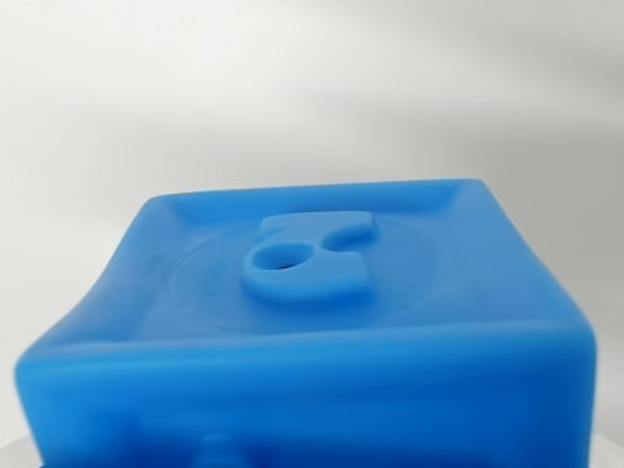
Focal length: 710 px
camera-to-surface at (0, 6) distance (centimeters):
21.2
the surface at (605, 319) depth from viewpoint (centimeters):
24.2
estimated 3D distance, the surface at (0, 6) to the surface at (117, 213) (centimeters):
7.1
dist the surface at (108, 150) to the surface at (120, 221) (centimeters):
2.4
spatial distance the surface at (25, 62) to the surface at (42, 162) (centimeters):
3.2
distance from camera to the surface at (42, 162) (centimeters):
22.8
